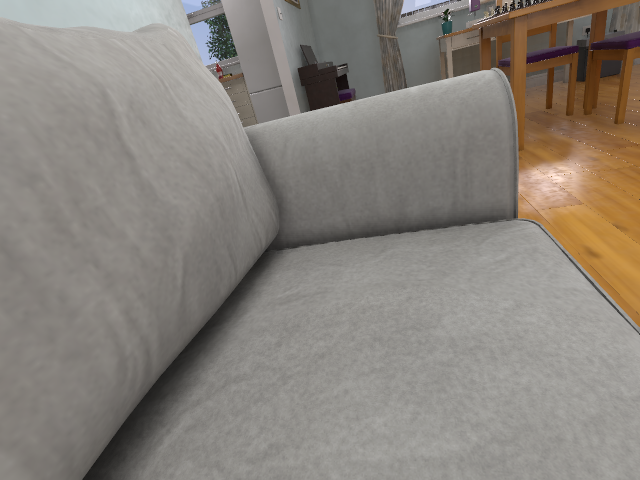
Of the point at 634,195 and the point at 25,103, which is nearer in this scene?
the point at 25,103

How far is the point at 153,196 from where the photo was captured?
392 millimetres

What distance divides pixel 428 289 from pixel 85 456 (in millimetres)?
407

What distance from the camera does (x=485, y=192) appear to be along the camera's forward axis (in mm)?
647

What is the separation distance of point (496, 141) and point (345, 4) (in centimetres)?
407.7

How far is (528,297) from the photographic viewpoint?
42.2cm

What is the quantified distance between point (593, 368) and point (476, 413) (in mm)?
126

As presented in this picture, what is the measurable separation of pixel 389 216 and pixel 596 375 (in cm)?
43.9

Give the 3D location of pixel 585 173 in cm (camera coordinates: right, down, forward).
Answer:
(125.7, -31.5, 160.8)

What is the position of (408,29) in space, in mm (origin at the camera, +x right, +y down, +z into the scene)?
(1004, -2388, 3853)

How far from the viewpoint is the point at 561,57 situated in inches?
93.54

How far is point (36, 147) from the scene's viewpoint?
291 millimetres

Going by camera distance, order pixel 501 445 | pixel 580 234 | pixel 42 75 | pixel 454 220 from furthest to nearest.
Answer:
pixel 580 234
pixel 454 220
pixel 42 75
pixel 501 445

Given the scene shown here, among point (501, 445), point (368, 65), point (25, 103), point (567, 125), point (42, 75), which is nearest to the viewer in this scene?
point (501, 445)

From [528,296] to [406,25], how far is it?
4270 millimetres

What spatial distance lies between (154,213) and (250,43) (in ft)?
12.502

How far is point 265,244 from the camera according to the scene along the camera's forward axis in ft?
2.166

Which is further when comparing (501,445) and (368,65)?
(368,65)

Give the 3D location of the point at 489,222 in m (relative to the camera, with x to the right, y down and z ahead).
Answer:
(0.327, -0.034, 0.655)

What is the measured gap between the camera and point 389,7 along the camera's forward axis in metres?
3.707

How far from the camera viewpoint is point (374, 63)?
4.068 m

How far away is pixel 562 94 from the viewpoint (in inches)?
126.44

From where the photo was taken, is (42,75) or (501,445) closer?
(501,445)
